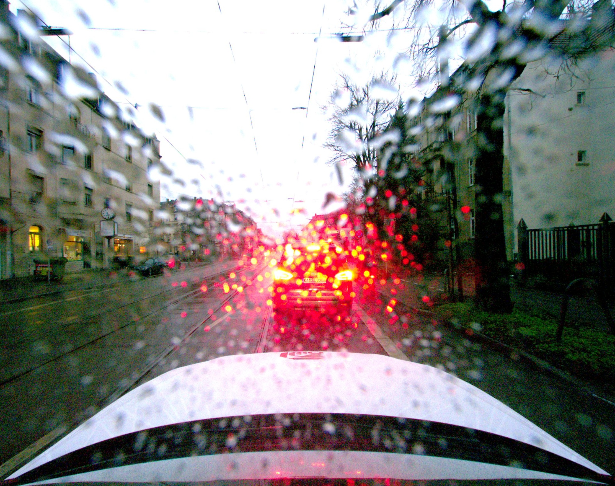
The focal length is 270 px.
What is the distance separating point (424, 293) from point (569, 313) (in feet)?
12.8

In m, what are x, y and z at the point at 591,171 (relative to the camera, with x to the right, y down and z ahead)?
(18.68, -4.65, 18.53)

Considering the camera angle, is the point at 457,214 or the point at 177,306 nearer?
the point at 457,214

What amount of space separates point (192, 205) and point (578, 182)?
56.3 meters

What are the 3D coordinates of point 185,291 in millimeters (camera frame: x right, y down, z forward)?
(-4820, 1902, 10329)

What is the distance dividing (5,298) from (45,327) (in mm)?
7479

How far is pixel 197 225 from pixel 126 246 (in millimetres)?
25119

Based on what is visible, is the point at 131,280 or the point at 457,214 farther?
the point at 131,280

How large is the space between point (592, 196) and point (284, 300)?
2352 centimetres

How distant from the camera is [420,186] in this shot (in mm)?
20970

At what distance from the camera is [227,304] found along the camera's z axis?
7.71 meters

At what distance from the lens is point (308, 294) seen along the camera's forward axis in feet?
18.2

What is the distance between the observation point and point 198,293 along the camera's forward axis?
9835 mm

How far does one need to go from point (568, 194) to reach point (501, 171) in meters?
17.9

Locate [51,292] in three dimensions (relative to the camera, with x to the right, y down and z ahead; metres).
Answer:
(-11.60, 2.24, 11.66)

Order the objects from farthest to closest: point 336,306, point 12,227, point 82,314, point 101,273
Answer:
point 101,273 > point 12,227 > point 82,314 > point 336,306

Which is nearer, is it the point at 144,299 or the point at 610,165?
the point at 144,299

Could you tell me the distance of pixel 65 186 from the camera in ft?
67.7

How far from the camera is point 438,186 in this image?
2251 cm

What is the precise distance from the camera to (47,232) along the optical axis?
1925 cm

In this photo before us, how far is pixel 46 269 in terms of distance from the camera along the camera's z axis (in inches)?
618

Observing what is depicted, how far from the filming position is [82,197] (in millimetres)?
21449

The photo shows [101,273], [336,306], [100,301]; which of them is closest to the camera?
[336,306]
